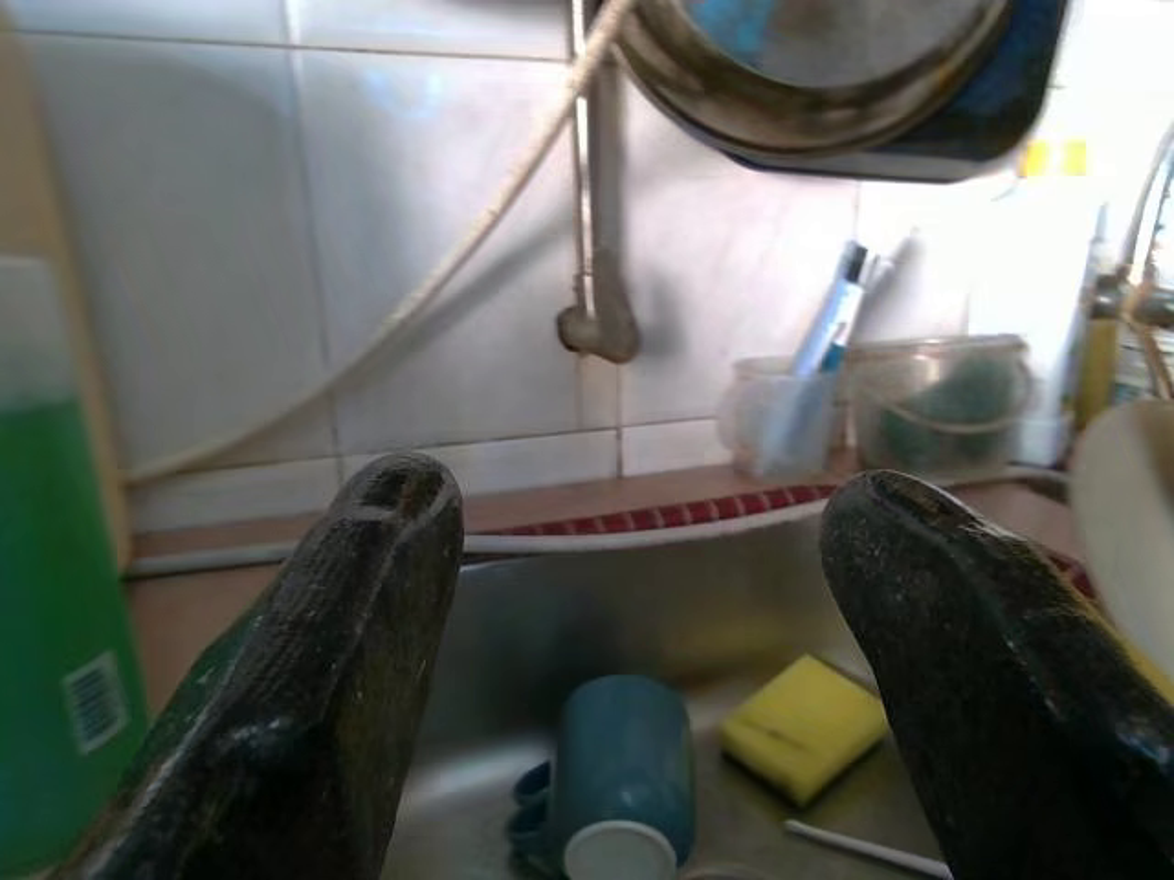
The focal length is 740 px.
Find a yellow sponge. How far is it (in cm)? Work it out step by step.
Pixel: (802, 726)
Endpoints: (766, 685), (843, 773)
Size in pixels = sqrt((843 - 766)^2 + (773 - 685)^2) = 117 px
Physical size: about 6.8 cm
Depth = focal length * physical size / size in pixels = 740 * 6.8 / 117 = 43.0 cm
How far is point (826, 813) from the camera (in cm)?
42.1
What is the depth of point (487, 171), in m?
0.444
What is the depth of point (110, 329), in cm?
39.8
